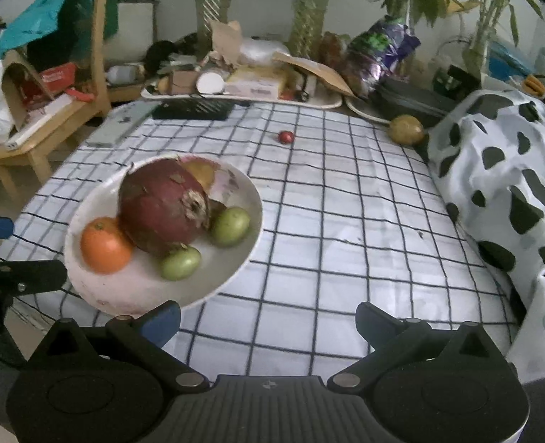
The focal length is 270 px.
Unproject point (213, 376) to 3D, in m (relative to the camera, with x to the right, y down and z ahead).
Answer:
(-0.044, 0.115, 0.171)

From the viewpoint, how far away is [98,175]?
0.322m

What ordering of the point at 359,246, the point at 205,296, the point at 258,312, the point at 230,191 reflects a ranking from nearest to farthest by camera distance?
the point at 205,296 < the point at 258,312 < the point at 359,246 < the point at 230,191

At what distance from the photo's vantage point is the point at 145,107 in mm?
459

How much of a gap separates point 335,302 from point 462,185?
266 millimetres

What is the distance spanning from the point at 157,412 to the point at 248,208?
0.742 feet

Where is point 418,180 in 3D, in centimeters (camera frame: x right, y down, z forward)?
(21.7, -6.4, 35.2)

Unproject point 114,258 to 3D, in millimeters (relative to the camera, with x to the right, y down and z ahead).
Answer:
(-133, 29, 195)

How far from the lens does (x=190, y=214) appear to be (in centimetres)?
19.3

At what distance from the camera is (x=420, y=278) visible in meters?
0.238

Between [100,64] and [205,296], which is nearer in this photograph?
[205,296]

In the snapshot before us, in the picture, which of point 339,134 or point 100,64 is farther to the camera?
point 100,64

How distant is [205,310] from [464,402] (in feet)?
0.656

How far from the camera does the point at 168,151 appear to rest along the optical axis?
36.1 cm

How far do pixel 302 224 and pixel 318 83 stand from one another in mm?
422

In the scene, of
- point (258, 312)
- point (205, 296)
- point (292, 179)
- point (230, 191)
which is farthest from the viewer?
point (292, 179)

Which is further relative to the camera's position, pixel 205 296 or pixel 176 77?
pixel 176 77

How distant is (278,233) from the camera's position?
27.0cm

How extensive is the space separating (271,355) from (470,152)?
383mm

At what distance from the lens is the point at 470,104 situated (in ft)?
1.091

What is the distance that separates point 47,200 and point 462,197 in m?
0.592

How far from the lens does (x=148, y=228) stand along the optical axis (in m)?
0.179

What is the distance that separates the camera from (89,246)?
0.606 ft
